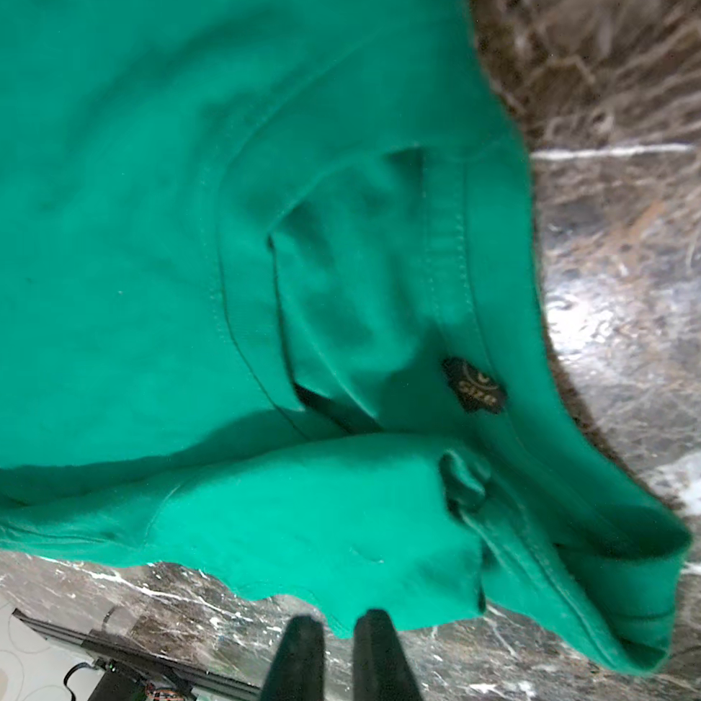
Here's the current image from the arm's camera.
Give the two-axis move, ignoring depth, that centers the gripper on the green cloth near (101,200).
(1) 0.073 metres right; 0.063 metres down
(2) 0.073 metres left; 0.063 metres down
(3) 0.073 metres left; 0.063 metres up
(4) 0.073 metres right; 0.063 metres up
3
Range to the green cloth near (101,200)?
(1) 0.306 metres
(2) 0.148 metres
2
